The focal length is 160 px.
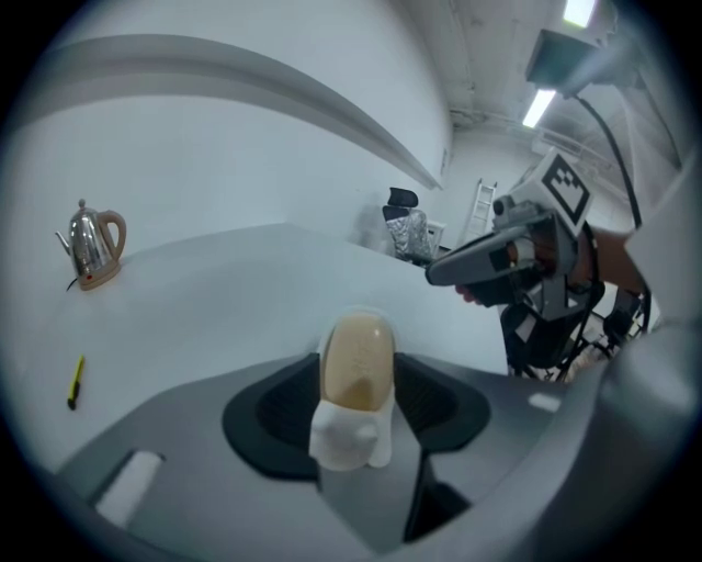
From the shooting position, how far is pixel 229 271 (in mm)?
324

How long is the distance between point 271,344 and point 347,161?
1.191 meters

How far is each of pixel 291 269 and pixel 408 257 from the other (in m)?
0.807

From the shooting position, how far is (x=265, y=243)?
51.4cm

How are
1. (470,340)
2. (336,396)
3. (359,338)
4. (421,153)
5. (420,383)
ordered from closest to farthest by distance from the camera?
1. (420,383)
2. (336,396)
3. (359,338)
4. (470,340)
5. (421,153)

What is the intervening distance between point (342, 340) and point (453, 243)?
13.365ft

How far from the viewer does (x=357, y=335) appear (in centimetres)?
14.0

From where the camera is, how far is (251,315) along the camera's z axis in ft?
0.742

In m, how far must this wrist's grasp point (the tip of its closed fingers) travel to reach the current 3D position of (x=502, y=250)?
0.142

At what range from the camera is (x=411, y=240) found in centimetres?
127.4

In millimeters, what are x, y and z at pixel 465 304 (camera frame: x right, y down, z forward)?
(253, 66, 333)

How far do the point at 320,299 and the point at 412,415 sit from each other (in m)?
0.240

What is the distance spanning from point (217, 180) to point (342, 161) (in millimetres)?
771

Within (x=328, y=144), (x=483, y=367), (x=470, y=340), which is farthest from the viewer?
(x=328, y=144)

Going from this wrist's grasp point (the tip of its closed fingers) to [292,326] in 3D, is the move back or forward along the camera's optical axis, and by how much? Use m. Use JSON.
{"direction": "forward", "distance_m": 0.112}

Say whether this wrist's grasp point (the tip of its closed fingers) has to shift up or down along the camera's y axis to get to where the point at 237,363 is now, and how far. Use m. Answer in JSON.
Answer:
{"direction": "down", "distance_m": 0.049}

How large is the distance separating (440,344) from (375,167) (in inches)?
58.42

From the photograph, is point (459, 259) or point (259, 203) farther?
point (259, 203)

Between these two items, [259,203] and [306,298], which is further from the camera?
[259,203]

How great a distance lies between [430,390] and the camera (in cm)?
6.1

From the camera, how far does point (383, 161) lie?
1.325 m

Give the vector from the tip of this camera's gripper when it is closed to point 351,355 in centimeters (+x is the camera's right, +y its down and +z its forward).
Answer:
(-1.0, 1.3, 2.0)

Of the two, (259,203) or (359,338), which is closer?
(359,338)

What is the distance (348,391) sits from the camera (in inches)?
4.52

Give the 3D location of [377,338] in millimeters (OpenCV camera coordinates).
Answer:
(21, 55, 139)

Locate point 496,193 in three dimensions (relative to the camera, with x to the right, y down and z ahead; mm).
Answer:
(2971, -1715, 2618)

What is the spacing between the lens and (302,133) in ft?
2.204
